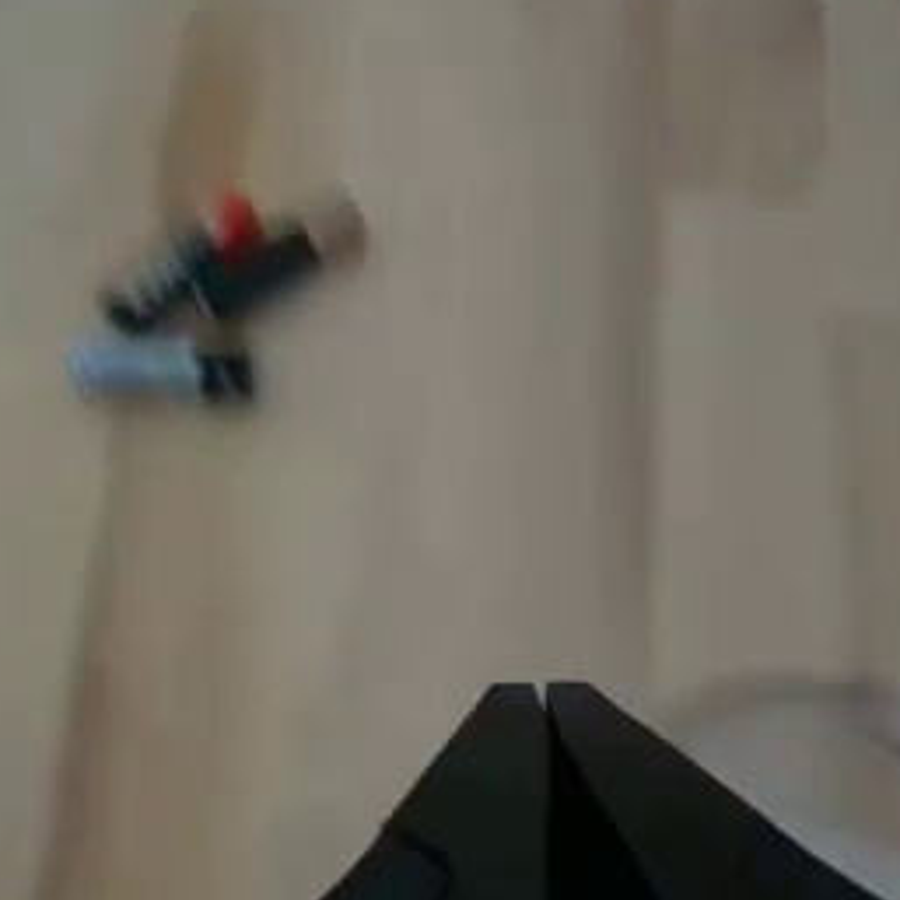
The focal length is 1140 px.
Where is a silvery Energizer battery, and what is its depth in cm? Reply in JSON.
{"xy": [127, 369], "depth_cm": 29.7}
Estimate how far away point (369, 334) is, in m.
0.31
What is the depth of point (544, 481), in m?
0.30
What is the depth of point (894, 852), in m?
0.27
